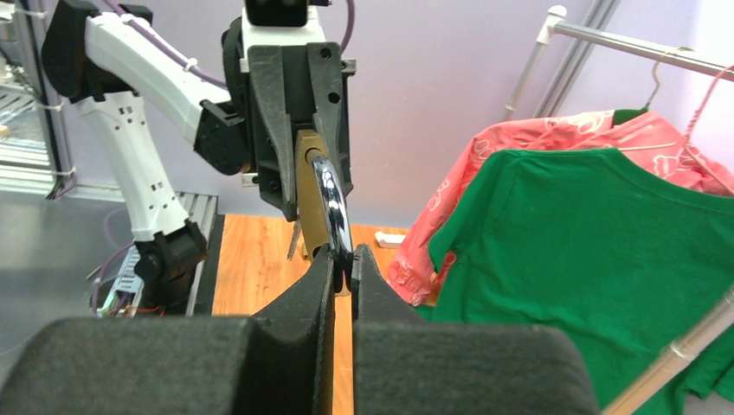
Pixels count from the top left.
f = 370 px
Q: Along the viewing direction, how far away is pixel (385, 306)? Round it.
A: It's roughly 9 cm from the lens.
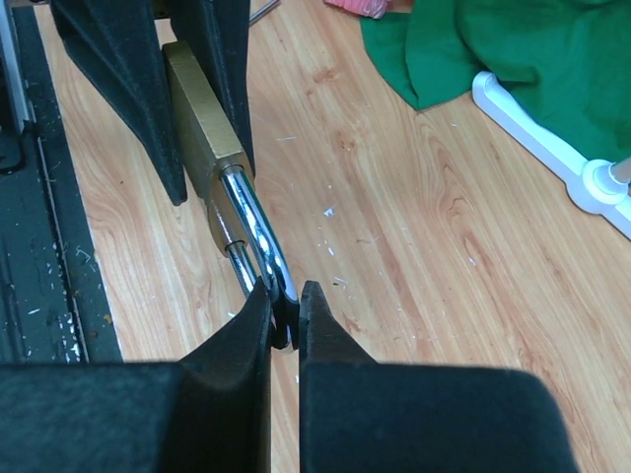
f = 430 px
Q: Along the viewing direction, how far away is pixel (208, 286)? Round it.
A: It's roughly 40 cm from the lens.
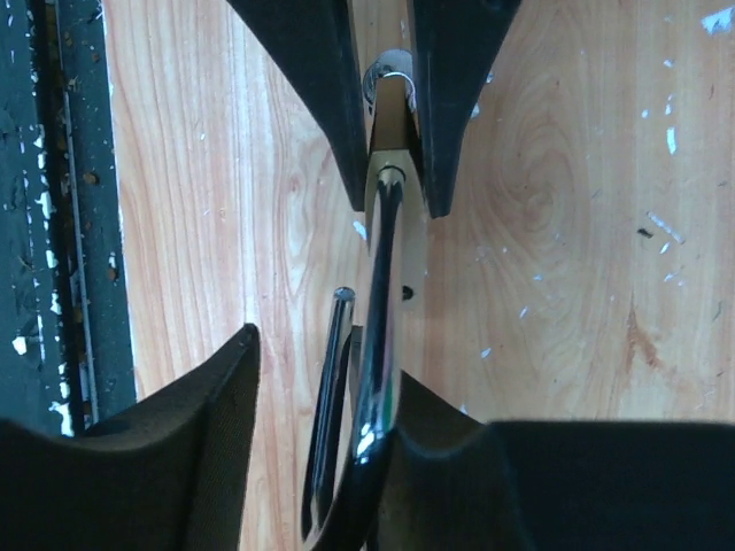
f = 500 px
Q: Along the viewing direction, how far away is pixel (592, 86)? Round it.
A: It's roughly 18 cm from the lens.
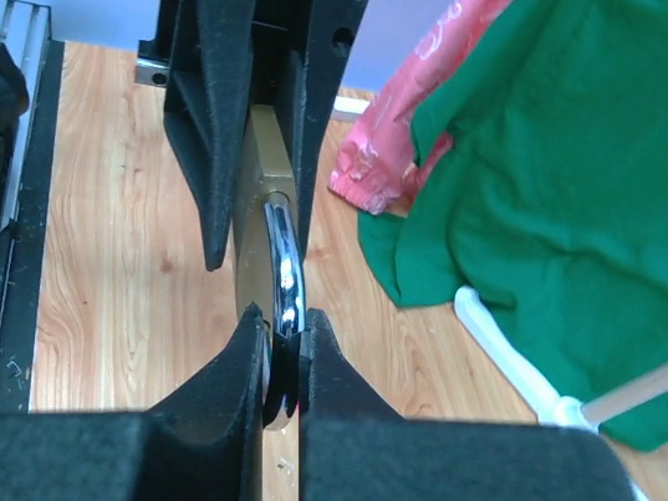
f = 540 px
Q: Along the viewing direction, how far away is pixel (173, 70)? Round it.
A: It's roughly 20 cm from the lens.
